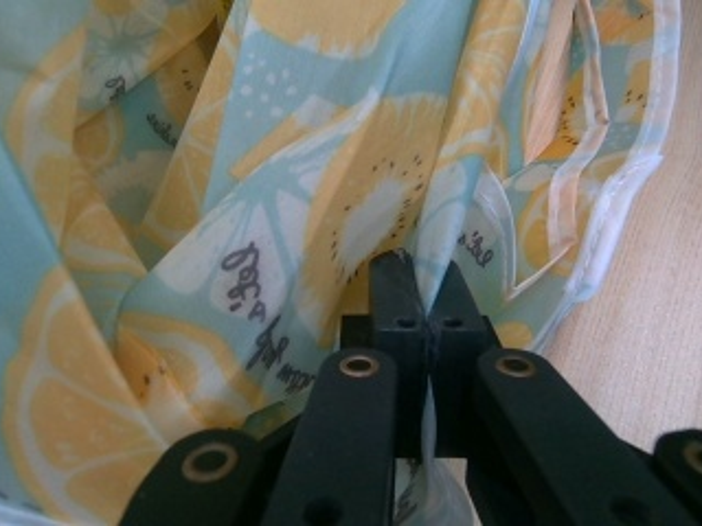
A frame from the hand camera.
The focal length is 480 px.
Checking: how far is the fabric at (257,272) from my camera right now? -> ~3.5 inches.
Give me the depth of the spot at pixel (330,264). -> ~3.9 inches.
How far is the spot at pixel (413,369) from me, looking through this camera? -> ~3.2 inches.
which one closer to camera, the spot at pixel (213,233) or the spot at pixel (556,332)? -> The spot at pixel (213,233).
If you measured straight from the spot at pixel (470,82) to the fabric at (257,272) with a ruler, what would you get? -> ~2.5 inches.
